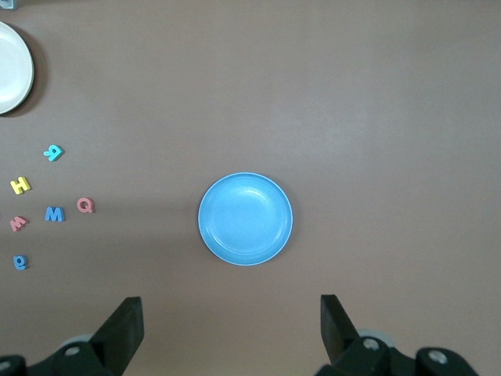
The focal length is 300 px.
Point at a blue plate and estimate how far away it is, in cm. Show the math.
Pixel: (246, 211)
Endpoints: (198, 218), (292, 218)
Span in pixels = 292 − 198 = 94 px
Actual span ≈ 19.7 cm
Distance from the camera = focal length × actual span / span in pixels = 300 × 19.7 / 94 = 62.9 cm
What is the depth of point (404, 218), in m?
0.64
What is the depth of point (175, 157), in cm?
65.4
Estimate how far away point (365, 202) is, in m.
0.64
